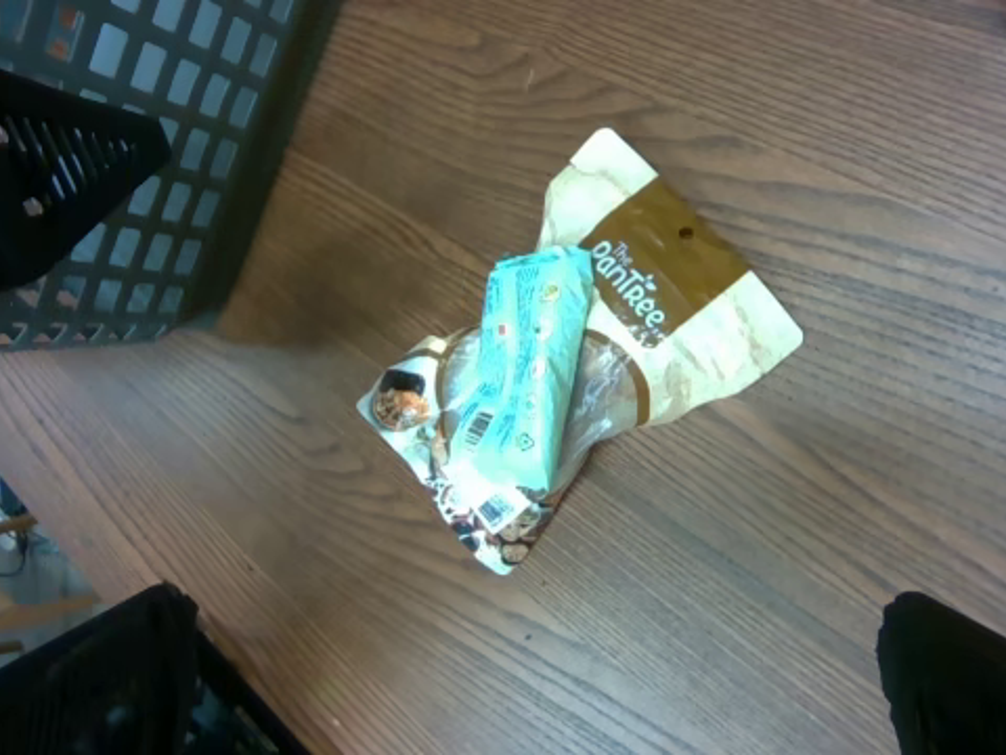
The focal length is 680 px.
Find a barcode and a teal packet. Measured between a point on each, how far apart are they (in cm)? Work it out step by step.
Barcode: pixel (485, 418), depth ≈ 36.8 cm
Teal packet: pixel (541, 284), depth ≈ 34.1 cm
Offset in the image plane ≈ 7.5 cm
Depth offset = 36.8 − 34.1 = 2.7 cm
Distance = √(offset in the image plane² + depth offset²) = √(7.5² + 2.7²) = 8.0 cm
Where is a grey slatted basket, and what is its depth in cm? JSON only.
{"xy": [206, 63], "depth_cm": 41.6}
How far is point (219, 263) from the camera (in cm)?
50.1
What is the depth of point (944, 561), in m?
0.307
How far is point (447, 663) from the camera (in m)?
0.426
